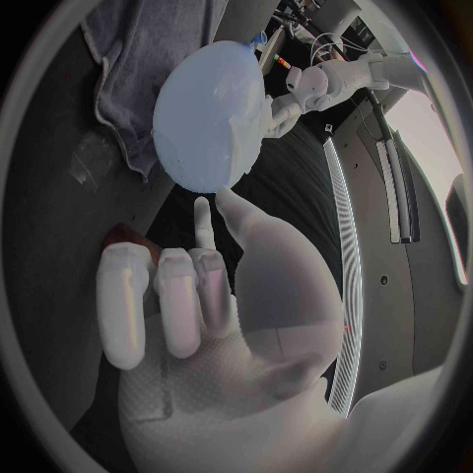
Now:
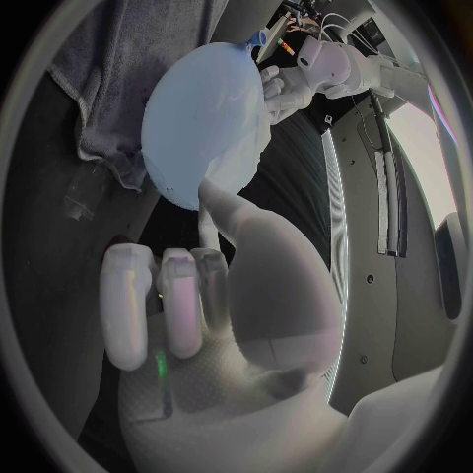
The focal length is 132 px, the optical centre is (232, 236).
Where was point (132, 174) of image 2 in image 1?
[139, 156]
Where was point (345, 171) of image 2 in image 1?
[349, 177]
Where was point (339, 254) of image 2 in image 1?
[351, 263]
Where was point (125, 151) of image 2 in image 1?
[135, 128]
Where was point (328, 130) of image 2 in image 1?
[329, 139]
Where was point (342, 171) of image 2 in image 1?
[346, 177]
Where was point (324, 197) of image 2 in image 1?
[331, 205]
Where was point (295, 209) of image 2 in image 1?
[302, 218]
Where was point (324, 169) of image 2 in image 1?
[329, 178]
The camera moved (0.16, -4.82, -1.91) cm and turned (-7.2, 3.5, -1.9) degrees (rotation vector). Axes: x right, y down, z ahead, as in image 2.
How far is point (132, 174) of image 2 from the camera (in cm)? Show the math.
In image 1: (139, 156)
Lens distortion: too large to triangulate
Depth by eye ≈ 16.2 cm
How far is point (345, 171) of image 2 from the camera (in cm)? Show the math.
In image 1: (349, 177)
Lens distortion: too large to triangulate
Depth by eye ≈ 135.5 cm
